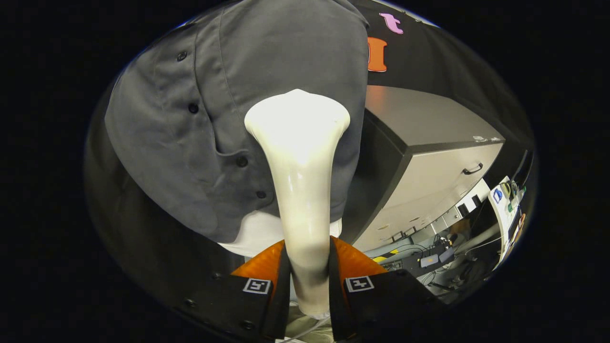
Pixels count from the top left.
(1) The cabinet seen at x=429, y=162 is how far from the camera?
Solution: 0.180 meters.
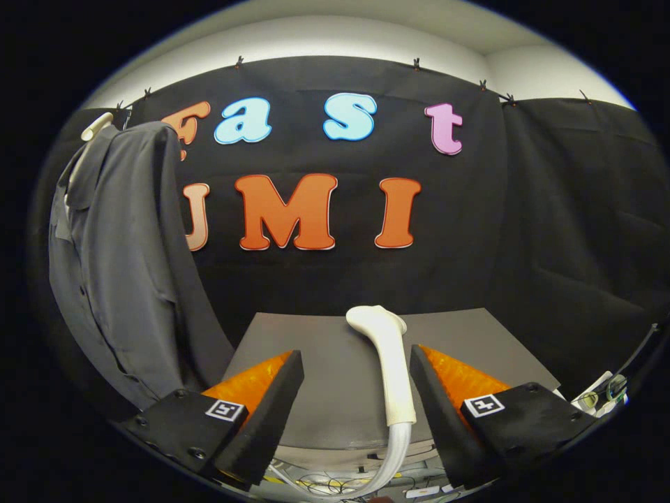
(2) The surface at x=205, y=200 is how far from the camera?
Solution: 0.758 meters.
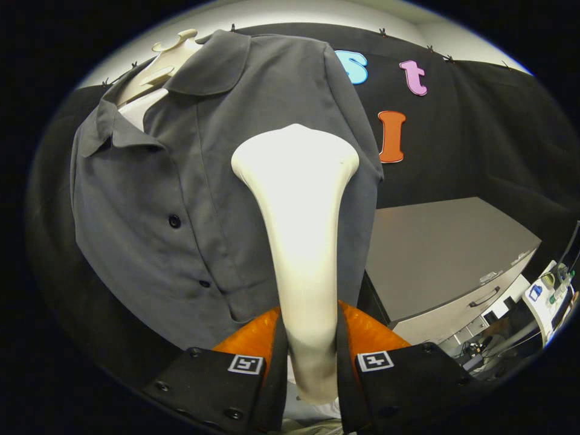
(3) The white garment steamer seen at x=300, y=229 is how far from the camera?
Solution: 0.111 meters.
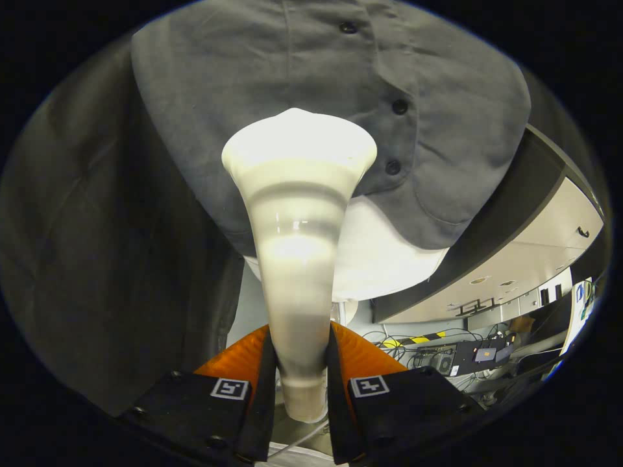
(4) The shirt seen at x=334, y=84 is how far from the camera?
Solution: 0.143 meters.
